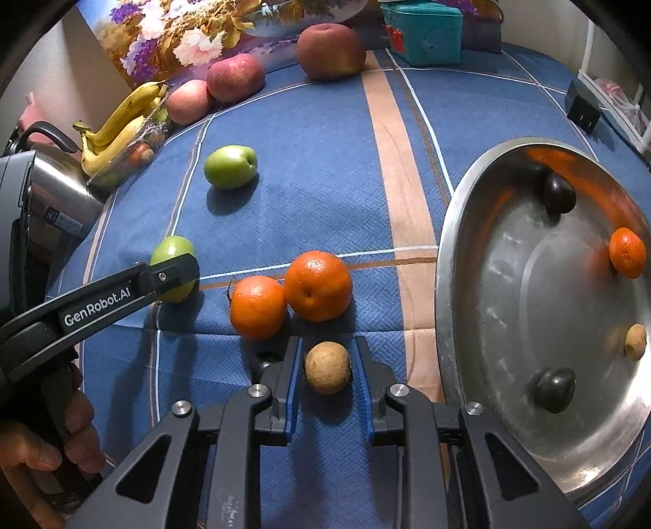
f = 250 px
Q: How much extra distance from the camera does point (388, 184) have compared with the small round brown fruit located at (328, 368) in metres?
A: 0.038 meters.
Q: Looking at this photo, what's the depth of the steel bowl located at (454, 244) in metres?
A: 0.101 meters.
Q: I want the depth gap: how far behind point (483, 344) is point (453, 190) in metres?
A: 0.027 meters.
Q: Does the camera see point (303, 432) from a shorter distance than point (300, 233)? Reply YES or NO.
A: YES.
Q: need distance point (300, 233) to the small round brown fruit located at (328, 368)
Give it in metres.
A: 0.087 meters.
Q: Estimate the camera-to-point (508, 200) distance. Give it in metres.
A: 0.121 meters.
